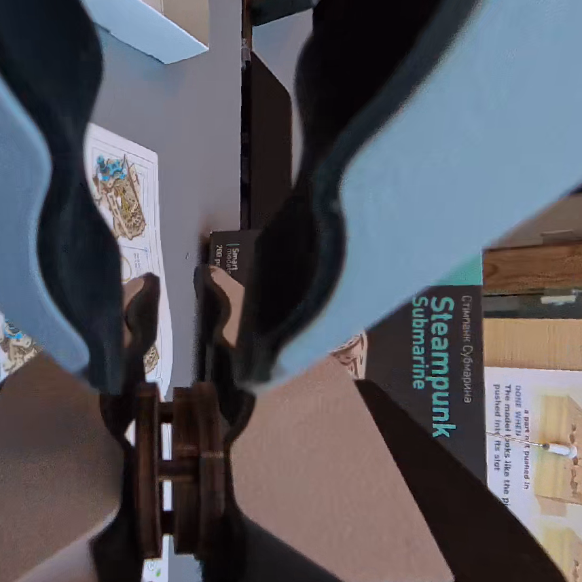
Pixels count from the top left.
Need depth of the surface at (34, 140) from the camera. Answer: Roughly 3.5 centimeters from the viewpoint.
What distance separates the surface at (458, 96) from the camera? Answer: Roughly 3.7 centimeters.
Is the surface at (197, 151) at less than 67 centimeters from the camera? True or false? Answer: true
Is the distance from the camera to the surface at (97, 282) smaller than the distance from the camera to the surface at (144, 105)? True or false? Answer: true
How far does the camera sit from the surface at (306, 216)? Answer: Around 5.3 centimeters.
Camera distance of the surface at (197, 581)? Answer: 35.7 centimeters, roughly.
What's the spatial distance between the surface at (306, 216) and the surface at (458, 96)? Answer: approx 1.9 centimeters
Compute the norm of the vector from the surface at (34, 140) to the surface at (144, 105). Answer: Roughly 32.3 centimeters.
